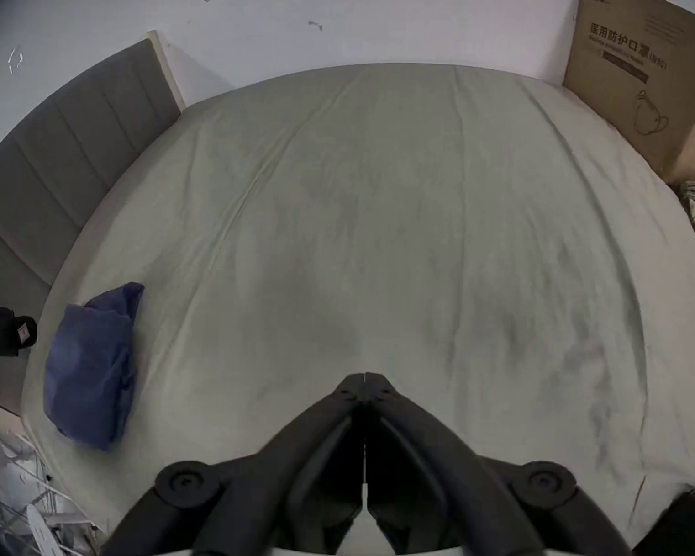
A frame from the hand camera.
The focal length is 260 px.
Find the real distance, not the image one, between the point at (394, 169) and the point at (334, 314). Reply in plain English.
They're about 8.1 inches apart.
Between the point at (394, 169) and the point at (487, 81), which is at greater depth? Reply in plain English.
The point at (487, 81) is further.
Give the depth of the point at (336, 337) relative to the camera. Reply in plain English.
That's 8.2 inches.
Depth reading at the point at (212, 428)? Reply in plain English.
Estimated at 7.1 inches.
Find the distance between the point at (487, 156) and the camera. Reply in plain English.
Estimated at 12.3 inches.
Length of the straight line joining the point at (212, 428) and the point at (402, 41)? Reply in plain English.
My estimate is 40.2 inches.
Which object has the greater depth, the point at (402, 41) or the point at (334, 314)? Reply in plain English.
Looks like the point at (402, 41).
